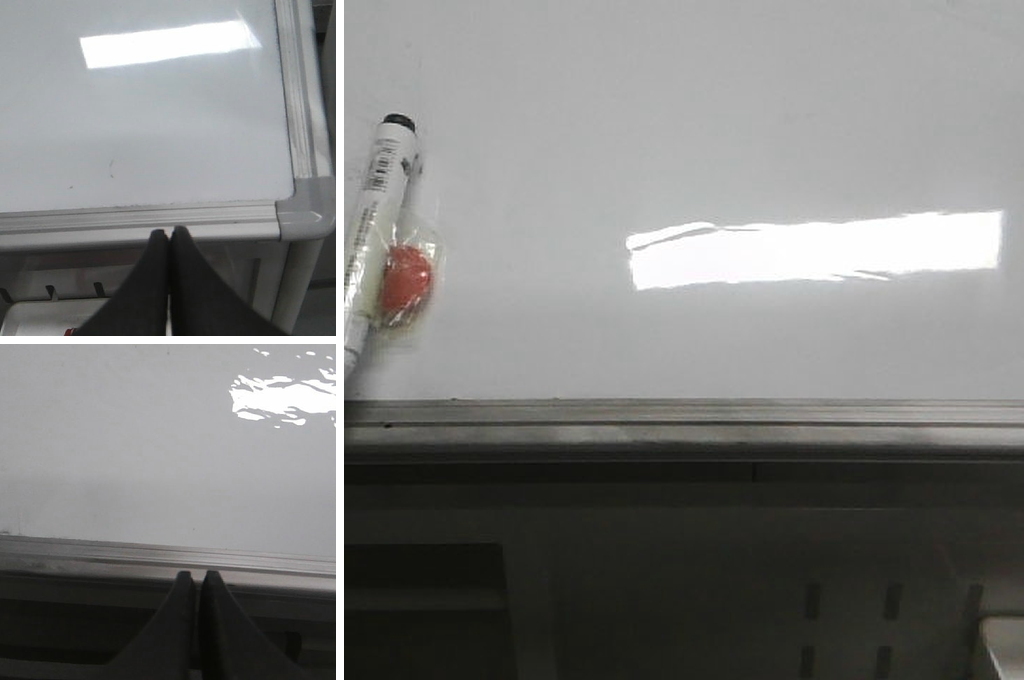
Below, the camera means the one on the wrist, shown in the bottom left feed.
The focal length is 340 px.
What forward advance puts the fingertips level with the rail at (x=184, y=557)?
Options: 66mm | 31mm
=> 66mm
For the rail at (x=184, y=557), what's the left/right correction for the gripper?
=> Left: 7mm.
